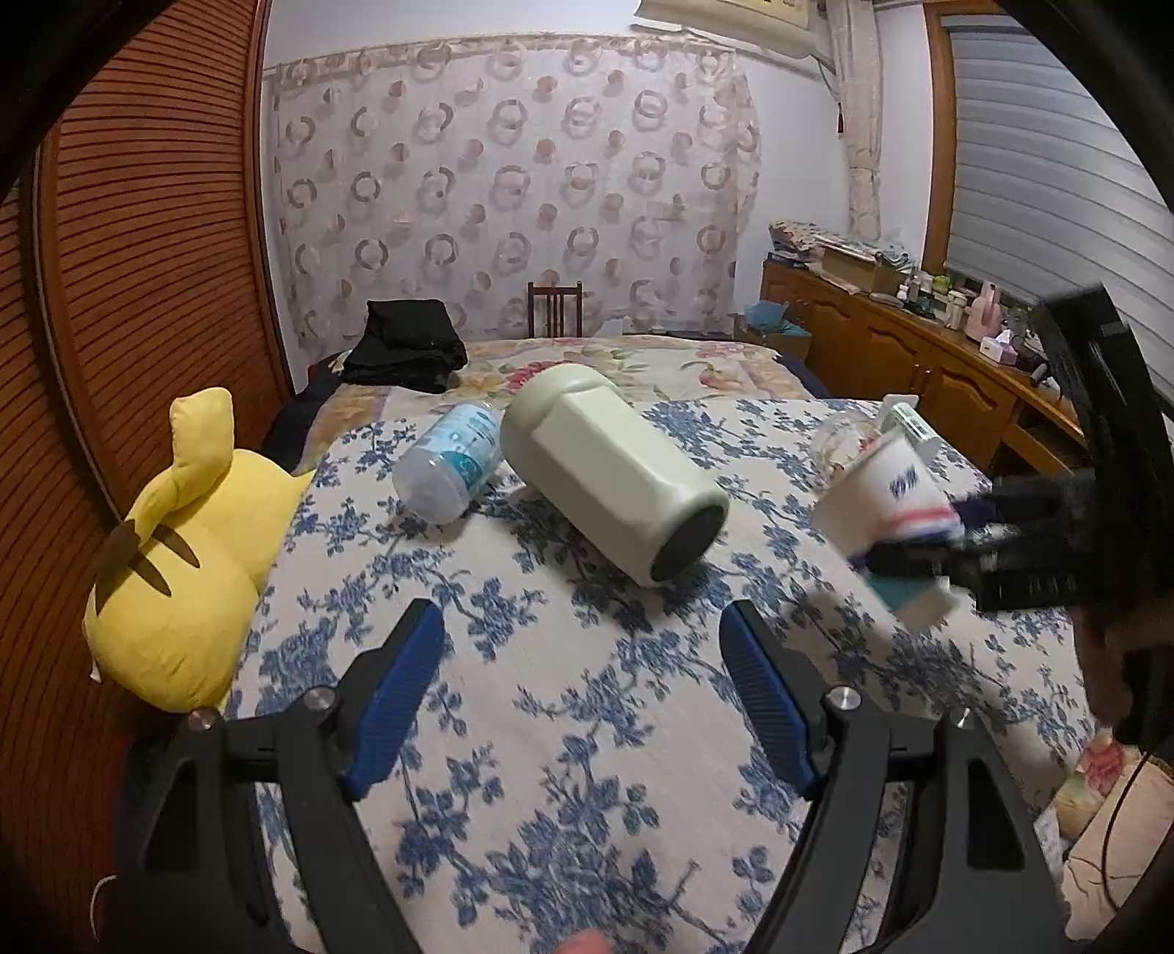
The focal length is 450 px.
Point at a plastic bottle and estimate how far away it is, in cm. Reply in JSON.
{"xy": [452, 464], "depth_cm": 27.1}
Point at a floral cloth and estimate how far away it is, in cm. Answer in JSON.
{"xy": [557, 705], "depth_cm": 19.3}
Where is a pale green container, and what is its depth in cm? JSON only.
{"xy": [611, 481], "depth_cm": 23.3}
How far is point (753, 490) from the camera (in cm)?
33.5
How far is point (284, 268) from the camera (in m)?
1.576
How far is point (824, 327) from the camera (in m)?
1.692
